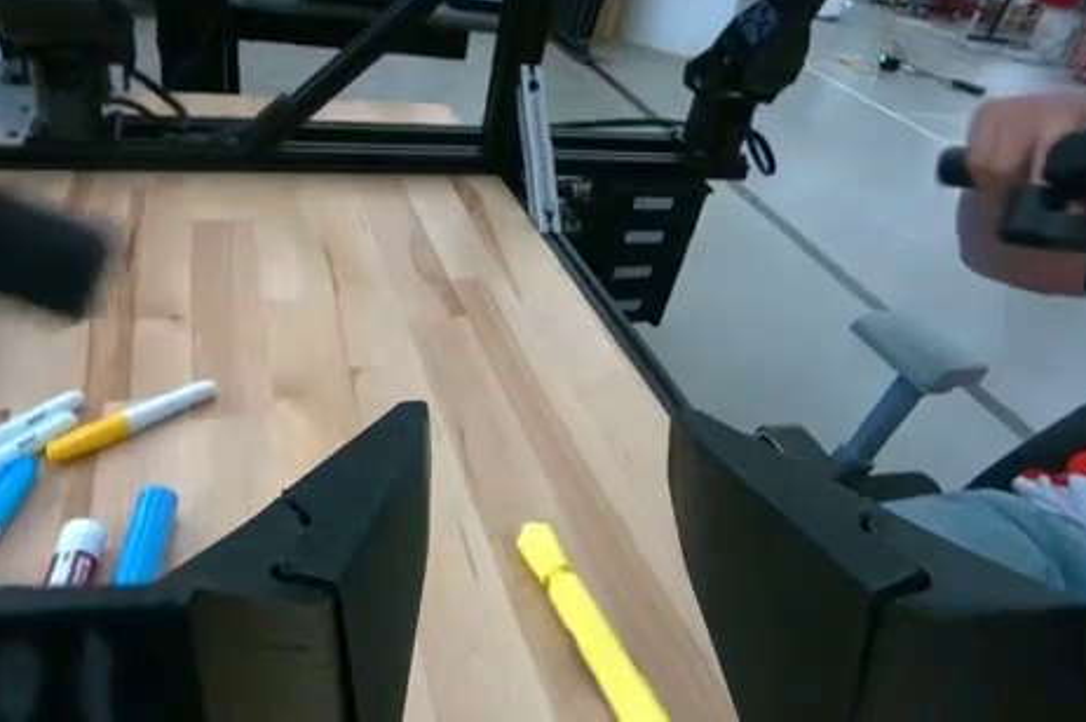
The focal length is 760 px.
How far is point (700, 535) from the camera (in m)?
0.094
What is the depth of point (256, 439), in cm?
41.8
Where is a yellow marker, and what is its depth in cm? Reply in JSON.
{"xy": [163, 406], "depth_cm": 41.5}
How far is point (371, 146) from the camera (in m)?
0.726
